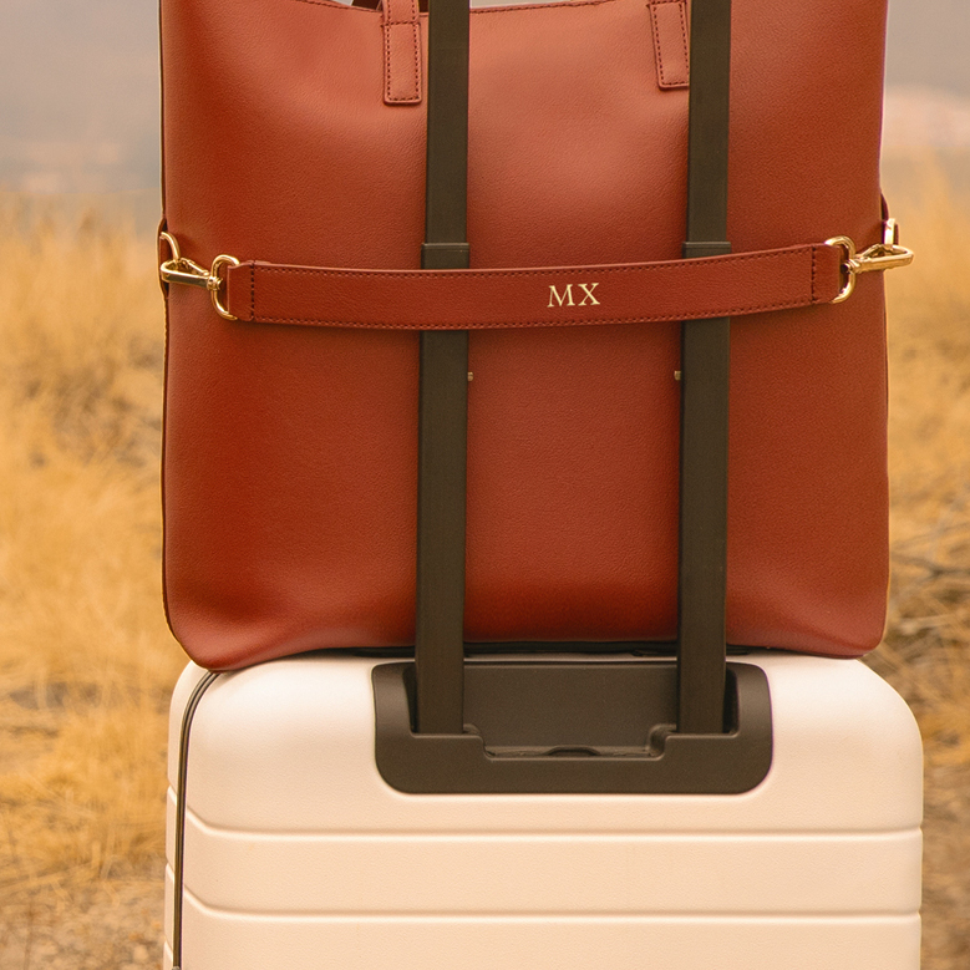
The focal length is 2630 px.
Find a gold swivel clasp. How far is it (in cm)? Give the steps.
Location: (871, 257)
Endpoints: (833, 300), (899, 242)
Size in the image = √((899 − 833)² + (300 − 242)²) = 88 px
Actual size ≈ 4.3 cm
Depth = focal length × actual size / size in the image = 2630 × 4.3 / 88 = 128.5 cm
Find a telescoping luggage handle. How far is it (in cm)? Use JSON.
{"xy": [452, 250], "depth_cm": 124.0}
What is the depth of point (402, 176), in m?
1.255
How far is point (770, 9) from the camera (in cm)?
127.2
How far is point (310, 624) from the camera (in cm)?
127.8
